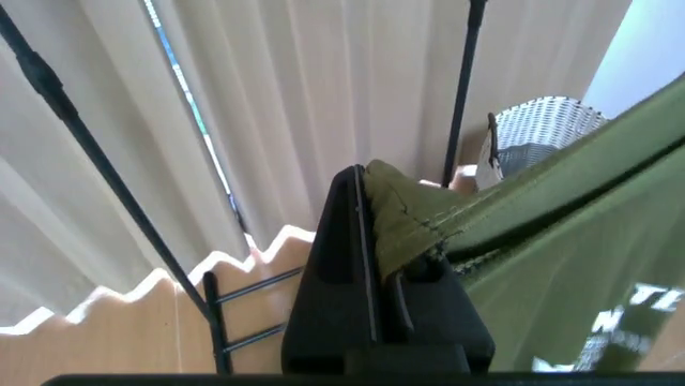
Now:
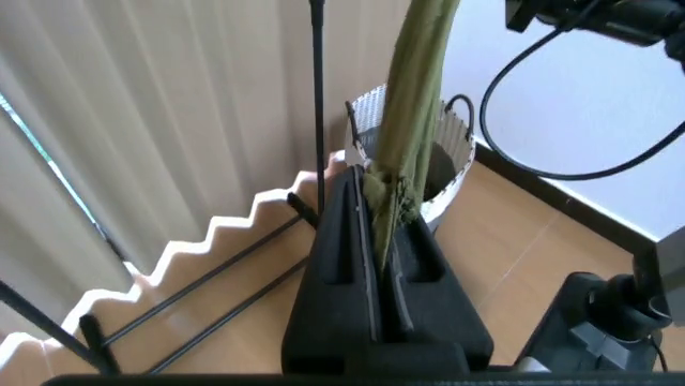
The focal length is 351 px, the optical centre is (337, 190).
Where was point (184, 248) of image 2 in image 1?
[297, 234]
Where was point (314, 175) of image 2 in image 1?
[437, 186]
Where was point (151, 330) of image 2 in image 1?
[255, 301]
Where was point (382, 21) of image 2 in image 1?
[551, 26]
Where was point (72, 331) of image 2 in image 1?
[195, 283]
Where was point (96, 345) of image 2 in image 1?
[211, 301]
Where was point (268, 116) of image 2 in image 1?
[400, 118]
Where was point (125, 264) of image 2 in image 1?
[246, 236]
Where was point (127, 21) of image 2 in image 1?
[288, 14]
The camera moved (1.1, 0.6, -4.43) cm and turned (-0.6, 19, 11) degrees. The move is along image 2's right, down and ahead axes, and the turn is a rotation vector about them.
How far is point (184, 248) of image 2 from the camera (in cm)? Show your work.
Match in image 1: (297, 234)
Lens distortion: small
Corrected for the turn = (297, 234) rotated by (0.6, -19, -11) degrees = (181, 254)
Shift in y = 254 - 248 = 6 px, too small to triangulate
Depth by eye ≈ 117.2 cm
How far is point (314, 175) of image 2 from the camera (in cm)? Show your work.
Match in image 1: (437, 186)
Lens distortion: small
Corrected for the turn = (437, 186) rotated by (0.6, -19, -11) degrees = (316, 175)
Shift in x = 316 - 314 = 2 px, too small to triangulate
Depth by eye ≈ 141.0 cm
